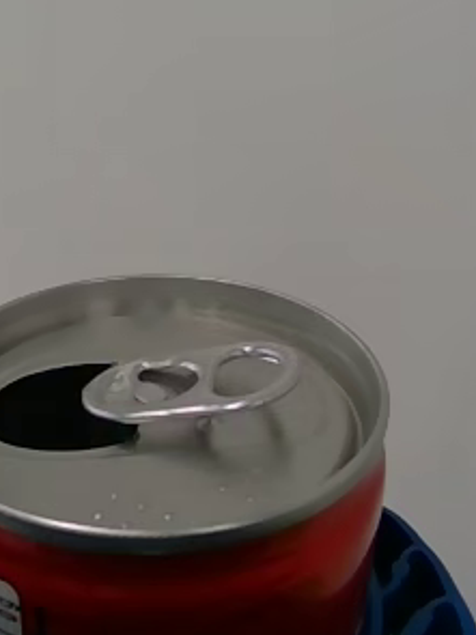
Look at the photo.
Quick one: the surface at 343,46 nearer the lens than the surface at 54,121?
Yep.
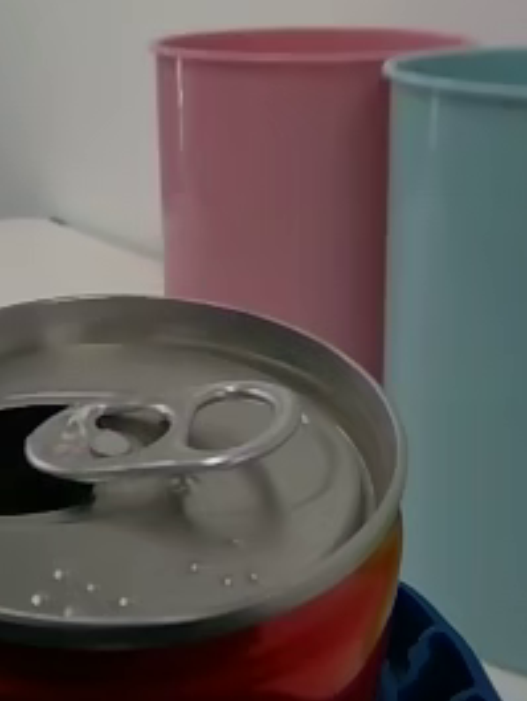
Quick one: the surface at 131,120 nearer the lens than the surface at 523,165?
Nope.
